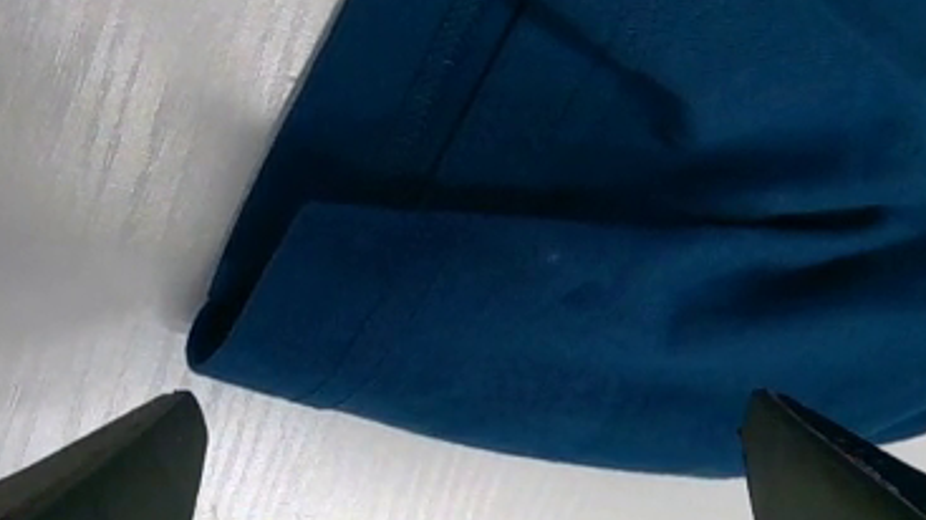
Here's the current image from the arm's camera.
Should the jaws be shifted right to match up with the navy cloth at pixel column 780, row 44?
yes
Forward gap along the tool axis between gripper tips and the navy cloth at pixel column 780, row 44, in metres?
0.071 metres in the pointing direction.
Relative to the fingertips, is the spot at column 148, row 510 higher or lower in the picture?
In the picture, the spot at column 148, row 510 appears lower than the fingertips.
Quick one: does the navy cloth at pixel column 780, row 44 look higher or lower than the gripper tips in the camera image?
In the camera image, the navy cloth at pixel column 780, row 44 appears higher than the gripper tips.
